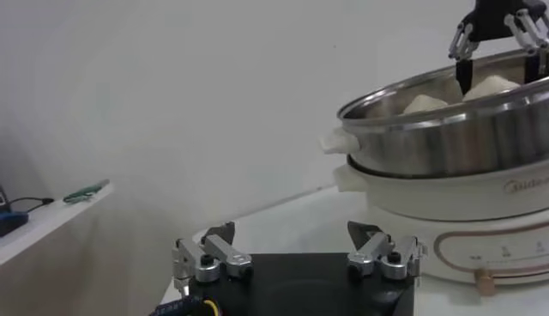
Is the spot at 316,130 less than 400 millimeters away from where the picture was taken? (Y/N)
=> N
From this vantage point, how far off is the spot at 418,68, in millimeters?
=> 667 millimeters
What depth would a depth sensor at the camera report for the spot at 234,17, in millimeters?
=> 626 millimeters
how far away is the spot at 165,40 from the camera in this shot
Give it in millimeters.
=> 635 millimeters
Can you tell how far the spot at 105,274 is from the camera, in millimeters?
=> 789 millimeters
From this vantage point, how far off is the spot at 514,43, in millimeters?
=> 654 millimeters
